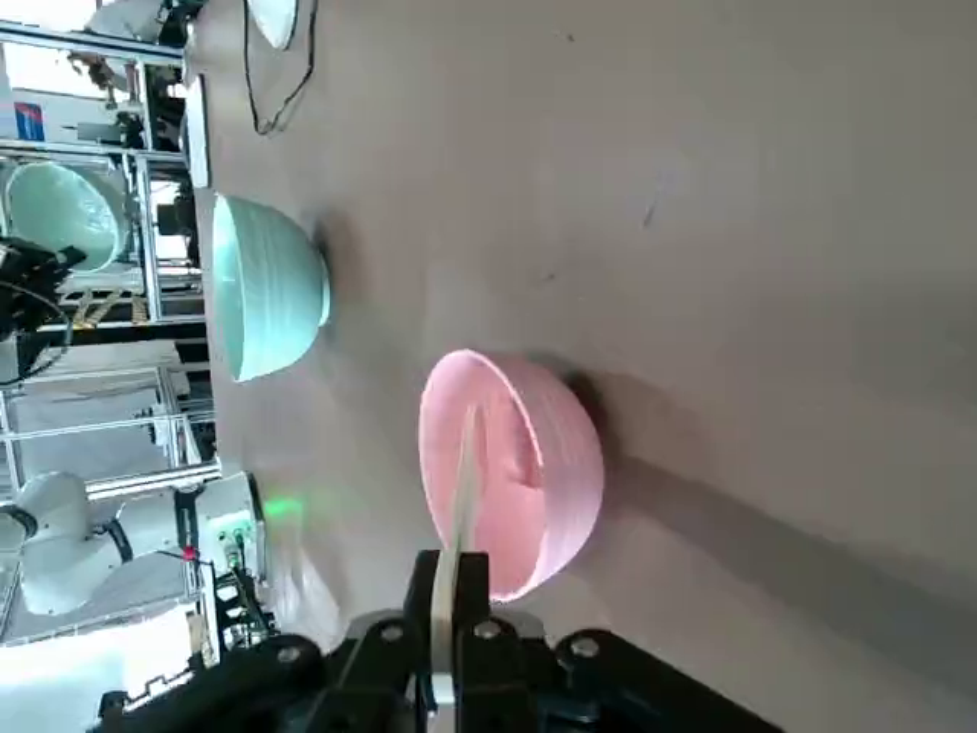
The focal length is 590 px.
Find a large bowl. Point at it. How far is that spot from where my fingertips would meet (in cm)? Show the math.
Where the fingertips would meet: pixel (458, 576), depth ≈ 15.6 cm
Large bowl: pixel (269, 271), depth ≈ 56.2 cm
Forward = object depth − fingertip depth = 56.2 − 15.6 = 40.6 cm
Right of the fingertips ≈ -20.2 cm
Down from the fingertips ≈ -14.8 cm
Straight-line distance = √(forward² + right² + down²) = √(40.6² + (-20.2)² + (-14.8)²) = 47.7 cm
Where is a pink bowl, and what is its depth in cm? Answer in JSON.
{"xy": [521, 497], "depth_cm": 32.0}
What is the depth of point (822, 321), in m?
0.190
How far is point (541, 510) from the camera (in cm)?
30.6
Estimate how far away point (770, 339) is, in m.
0.207
